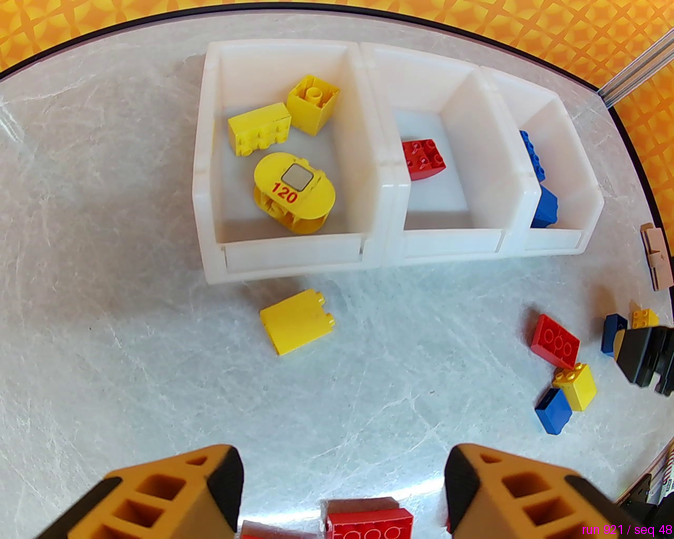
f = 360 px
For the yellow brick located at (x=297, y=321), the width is 41 mm.
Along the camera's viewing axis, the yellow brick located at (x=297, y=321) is 228 mm out.
